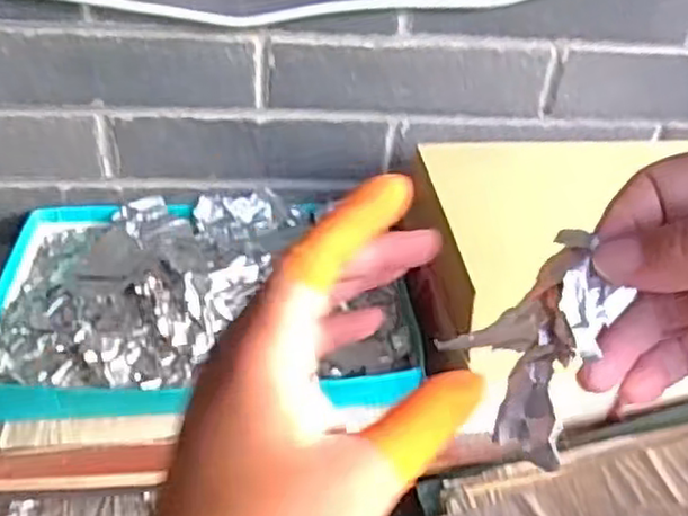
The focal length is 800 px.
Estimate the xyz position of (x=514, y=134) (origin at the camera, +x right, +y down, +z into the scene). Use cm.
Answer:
(14.5, -10.5, 68.1)

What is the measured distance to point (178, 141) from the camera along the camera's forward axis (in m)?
0.658

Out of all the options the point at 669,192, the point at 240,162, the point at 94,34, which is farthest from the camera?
the point at 240,162

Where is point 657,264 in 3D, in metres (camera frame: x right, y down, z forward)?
(0.092, 0.002, 0.234)

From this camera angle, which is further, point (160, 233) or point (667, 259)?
point (160, 233)

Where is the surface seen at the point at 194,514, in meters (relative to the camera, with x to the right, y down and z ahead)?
(-0.043, 0.074, 0.230)

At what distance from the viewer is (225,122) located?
25.64 inches

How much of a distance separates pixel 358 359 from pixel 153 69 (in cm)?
27.5

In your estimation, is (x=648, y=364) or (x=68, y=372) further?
(x=68, y=372)

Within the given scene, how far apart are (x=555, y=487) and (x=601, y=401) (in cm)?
10.0

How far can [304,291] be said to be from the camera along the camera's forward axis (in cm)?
25.0

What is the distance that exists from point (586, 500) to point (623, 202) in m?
0.259

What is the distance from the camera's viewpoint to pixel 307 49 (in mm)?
624

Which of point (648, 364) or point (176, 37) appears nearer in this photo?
point (648, 364)

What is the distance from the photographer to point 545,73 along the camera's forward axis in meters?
0.647

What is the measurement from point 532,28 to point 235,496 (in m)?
0.500

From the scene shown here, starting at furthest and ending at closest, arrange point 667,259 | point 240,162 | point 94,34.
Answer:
point 240,162, point 94,34, point 667,259

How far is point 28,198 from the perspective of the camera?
0.674 meters

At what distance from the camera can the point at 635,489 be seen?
1.511ft

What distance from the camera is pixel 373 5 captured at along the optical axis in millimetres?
609

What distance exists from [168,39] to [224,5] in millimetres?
52

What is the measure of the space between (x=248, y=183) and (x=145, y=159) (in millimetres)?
87

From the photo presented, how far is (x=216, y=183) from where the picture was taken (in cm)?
68.5
